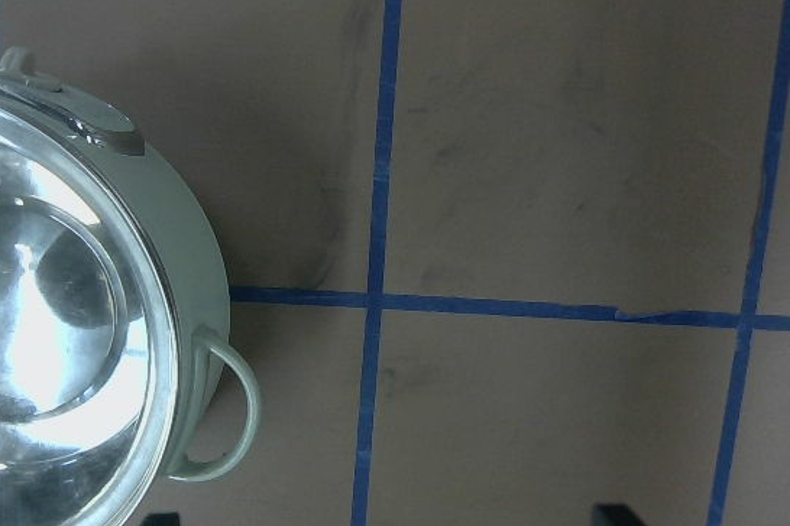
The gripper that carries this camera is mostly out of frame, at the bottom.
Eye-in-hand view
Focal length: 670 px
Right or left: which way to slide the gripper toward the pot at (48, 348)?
left
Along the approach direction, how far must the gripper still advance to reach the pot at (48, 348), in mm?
208 mm
